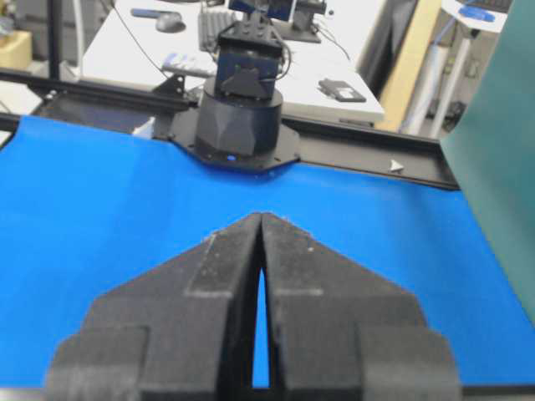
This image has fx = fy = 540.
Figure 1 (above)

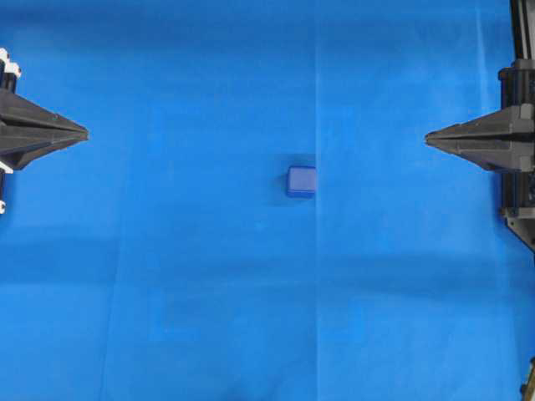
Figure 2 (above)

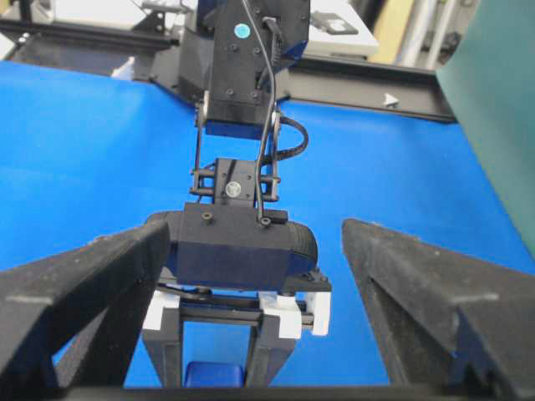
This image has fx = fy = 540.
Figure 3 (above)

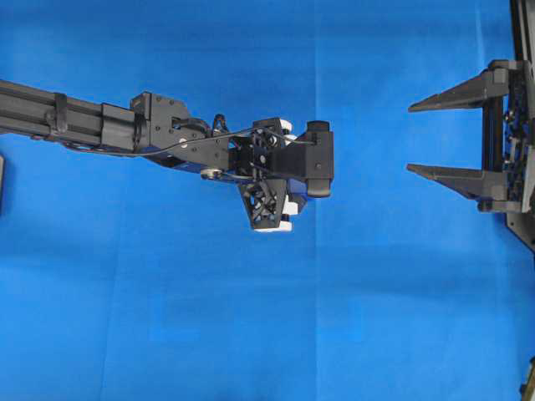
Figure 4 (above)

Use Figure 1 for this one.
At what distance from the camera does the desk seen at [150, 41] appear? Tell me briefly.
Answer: Depth: 129.4 cm.
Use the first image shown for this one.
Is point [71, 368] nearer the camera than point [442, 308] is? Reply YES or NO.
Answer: YES
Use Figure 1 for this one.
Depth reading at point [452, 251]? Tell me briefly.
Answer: Estimated at 70.6 cm.
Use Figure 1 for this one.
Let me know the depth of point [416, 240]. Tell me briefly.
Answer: Around 71.4 cm.
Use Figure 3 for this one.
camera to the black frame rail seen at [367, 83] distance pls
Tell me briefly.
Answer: Approximately 87.6 cm.
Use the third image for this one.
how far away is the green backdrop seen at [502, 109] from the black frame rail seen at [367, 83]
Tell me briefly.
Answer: About 23.1 cm.
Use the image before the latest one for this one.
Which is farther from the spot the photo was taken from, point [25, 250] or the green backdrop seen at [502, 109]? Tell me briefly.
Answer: The green backdrop seen at [502, 109], I'd say.
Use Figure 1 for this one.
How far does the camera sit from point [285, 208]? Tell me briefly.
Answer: I'd estimate 72.4 cm.
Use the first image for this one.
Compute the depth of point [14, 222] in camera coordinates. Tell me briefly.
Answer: It's 59.5 cm away.
